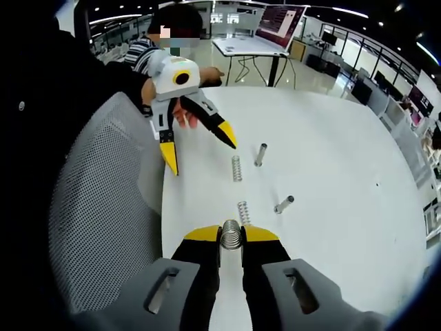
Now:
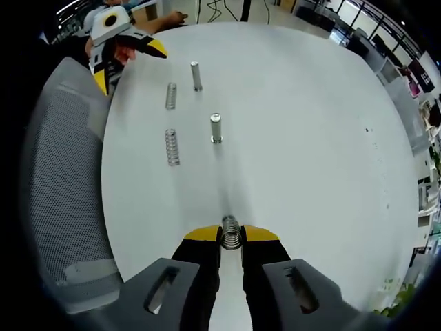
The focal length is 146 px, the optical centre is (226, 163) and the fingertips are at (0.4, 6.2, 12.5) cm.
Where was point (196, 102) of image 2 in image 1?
[255, 173]
